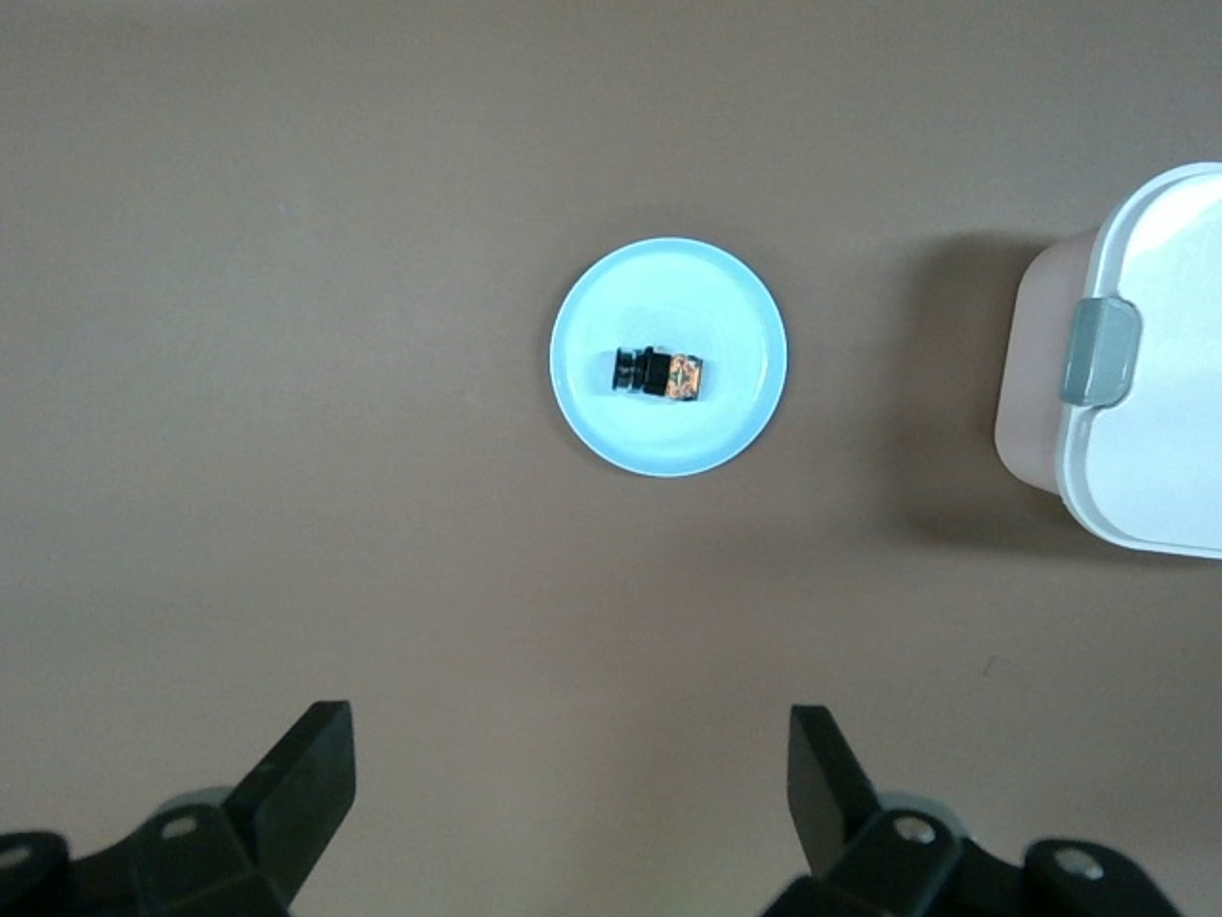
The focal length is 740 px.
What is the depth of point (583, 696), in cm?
64.0
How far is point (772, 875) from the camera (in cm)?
66.5
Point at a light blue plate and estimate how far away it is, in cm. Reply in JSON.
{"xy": [669, 295], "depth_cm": 59.1}
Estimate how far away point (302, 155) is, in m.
0.578
